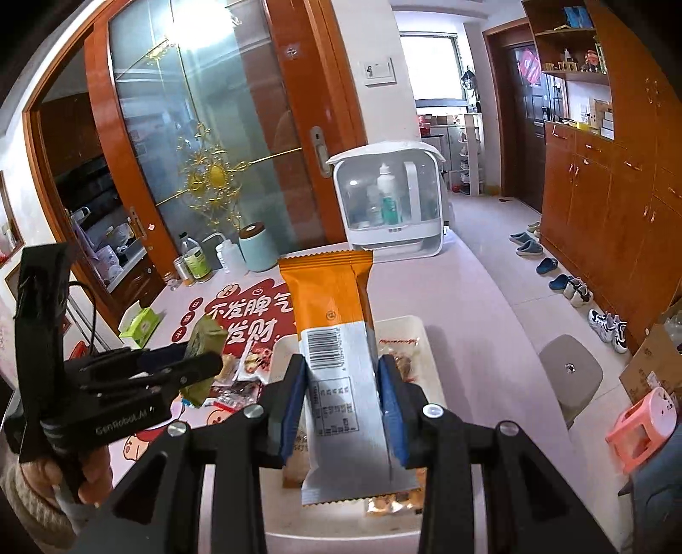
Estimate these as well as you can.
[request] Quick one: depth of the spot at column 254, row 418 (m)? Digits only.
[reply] 0.075
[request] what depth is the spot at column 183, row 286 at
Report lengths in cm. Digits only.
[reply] 87.1
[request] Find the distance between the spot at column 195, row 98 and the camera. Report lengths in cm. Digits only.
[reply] 54.1
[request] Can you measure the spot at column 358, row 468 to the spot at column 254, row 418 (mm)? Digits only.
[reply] 49
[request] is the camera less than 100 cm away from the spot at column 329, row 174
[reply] yep
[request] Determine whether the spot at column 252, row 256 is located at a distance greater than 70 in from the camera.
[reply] nope
